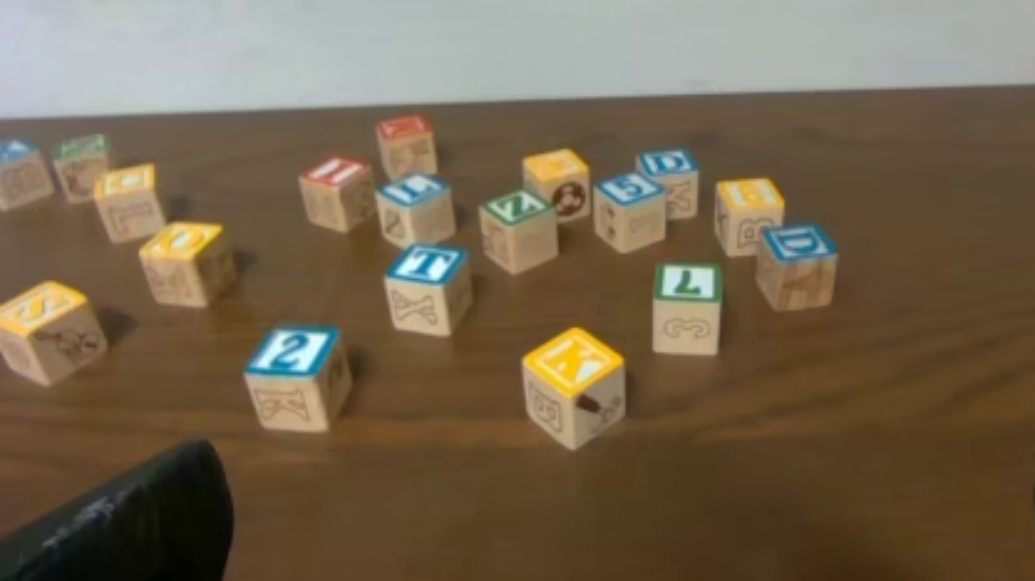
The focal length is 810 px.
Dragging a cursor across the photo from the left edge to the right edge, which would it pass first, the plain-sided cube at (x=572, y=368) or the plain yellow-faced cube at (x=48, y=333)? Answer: the plain yellow-faced cube
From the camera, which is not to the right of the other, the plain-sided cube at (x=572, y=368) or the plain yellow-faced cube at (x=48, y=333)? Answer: the plain yellow-faced cube
